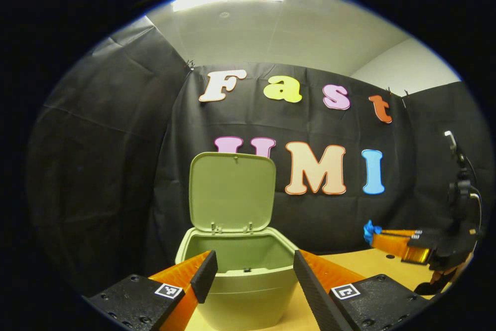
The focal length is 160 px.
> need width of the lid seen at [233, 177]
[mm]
178 mm
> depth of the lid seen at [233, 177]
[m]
0.314 m
